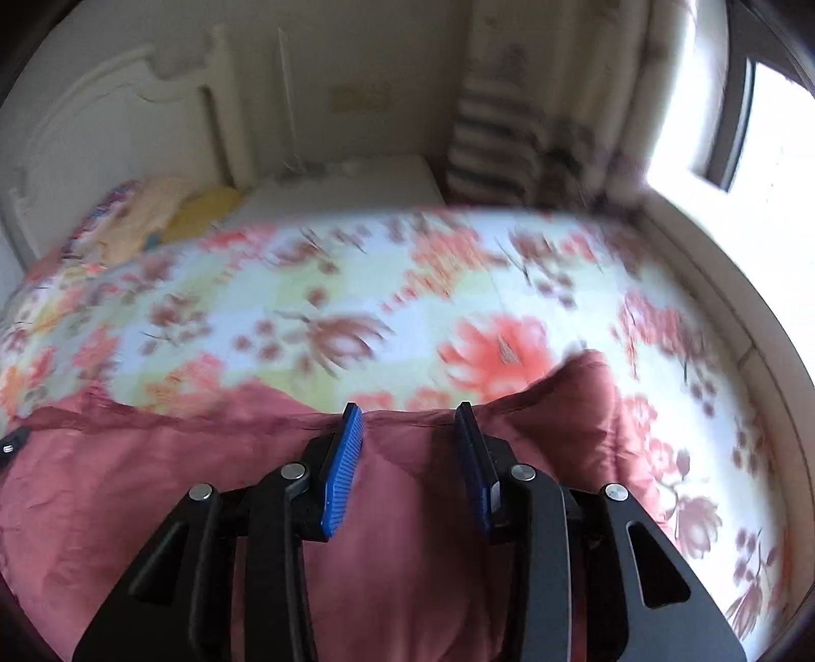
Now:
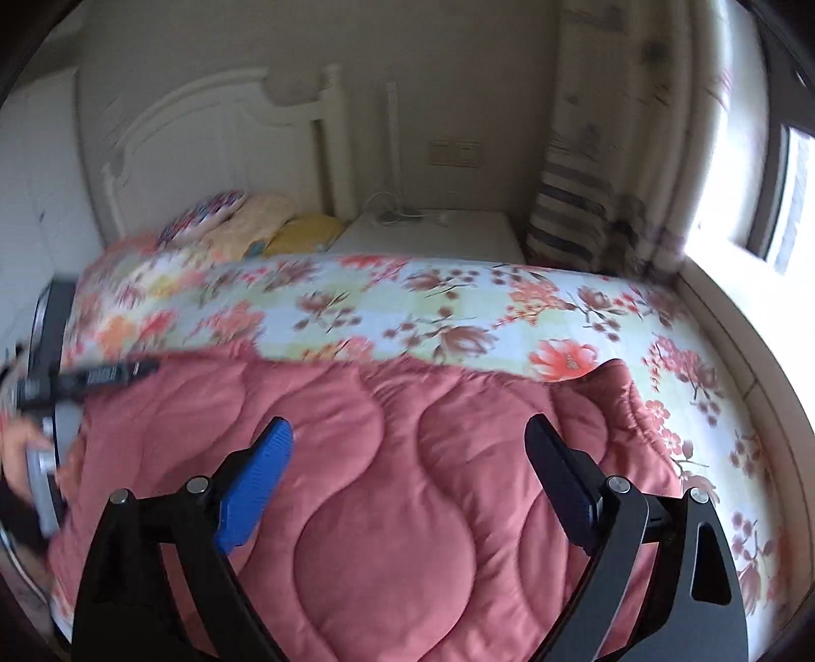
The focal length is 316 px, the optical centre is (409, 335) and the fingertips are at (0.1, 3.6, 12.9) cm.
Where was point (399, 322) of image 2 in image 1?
[256, 323]
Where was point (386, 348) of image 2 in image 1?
[238, 368]
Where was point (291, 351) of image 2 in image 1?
[139, 386]
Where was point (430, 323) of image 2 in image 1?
[296, 319]
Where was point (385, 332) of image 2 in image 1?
[238, 343]
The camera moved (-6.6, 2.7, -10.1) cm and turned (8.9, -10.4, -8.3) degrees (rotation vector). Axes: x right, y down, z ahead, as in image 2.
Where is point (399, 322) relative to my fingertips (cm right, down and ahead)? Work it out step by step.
Same point in image 1: (256, 323)
Lens distortion: too large to triangulate
Depth: about 34.7 cm
Right of the camera = (x - centre x) * depth / focal length = (399 - 409) * 34.7 / 316 = -1.1 cm
Down from the camera = (y - centre y) * depth / focal length = (322 - 335) * 34.7 / 316 = -1.4 cm
From the fingertips = (right, down, depth) - fingertips = (-1.1, -1.4, 34.7) - (0.1, 3.6, 12.9) = (-1.2, -5.0, 21.8) cm
Is that point where the fingertips would close? no
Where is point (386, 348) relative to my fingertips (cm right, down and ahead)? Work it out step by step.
Same point in image 1: (238, 368)
Lens distortion: too large to triangulate
Depth: about 31.4 cm
Right of the camera = (x - centre x) * depth / focal length = (386 - 409) * 31.4 / 316 = -2.3 cm
Down from the camera = (y - centre y) * depth / focal length = (348 - 335) * 31.4 / 316 = 1.3 cm
From the fingertips = (right, down, depth) - fingertips = (-2.3, 1.3, 31.4) - (0.1, 3.6, 12.9) = (-2.4, -2.3, 18.5) cm
Is that point where the fingertips would close? no
